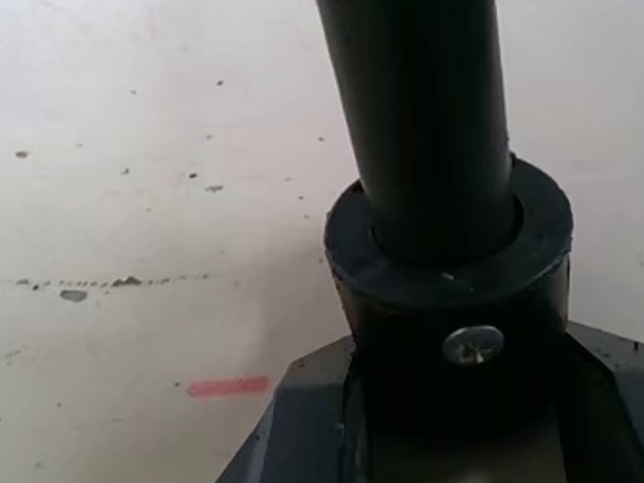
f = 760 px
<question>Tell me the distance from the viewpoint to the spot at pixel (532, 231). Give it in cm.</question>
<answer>7.9 centimeters</answer>
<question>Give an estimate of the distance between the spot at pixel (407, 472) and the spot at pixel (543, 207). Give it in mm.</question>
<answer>39 millimeters</answer>
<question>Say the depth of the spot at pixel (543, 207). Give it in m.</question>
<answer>0.081 meters</answer>
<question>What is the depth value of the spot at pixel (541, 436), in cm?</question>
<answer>9.6 centimeters</answer>
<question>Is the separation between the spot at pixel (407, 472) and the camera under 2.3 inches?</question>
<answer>no</answer>
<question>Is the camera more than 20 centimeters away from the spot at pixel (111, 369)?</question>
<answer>no</answer>
